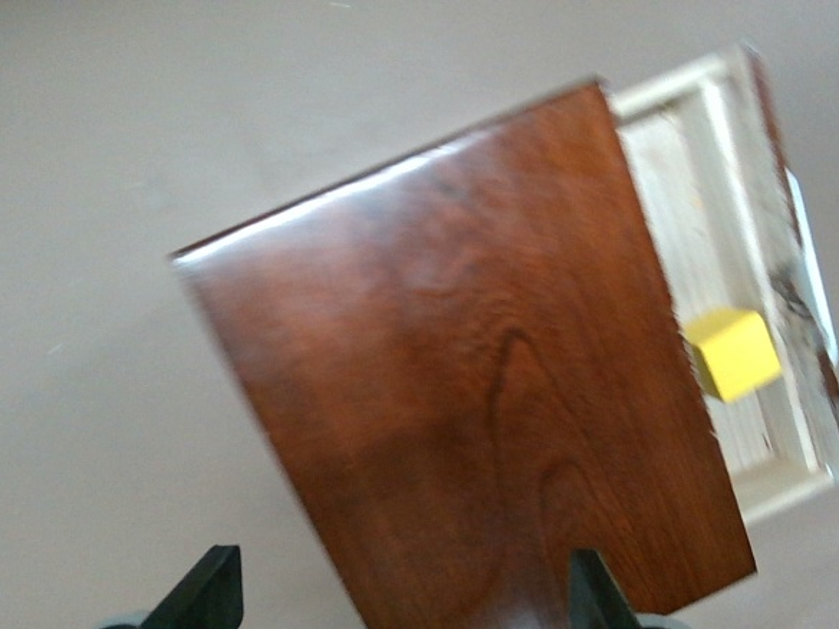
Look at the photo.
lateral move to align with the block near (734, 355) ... Right 22.2 centimeters
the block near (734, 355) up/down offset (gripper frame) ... Up 3.8 centimeters
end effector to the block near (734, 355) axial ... 24.0 centimeters
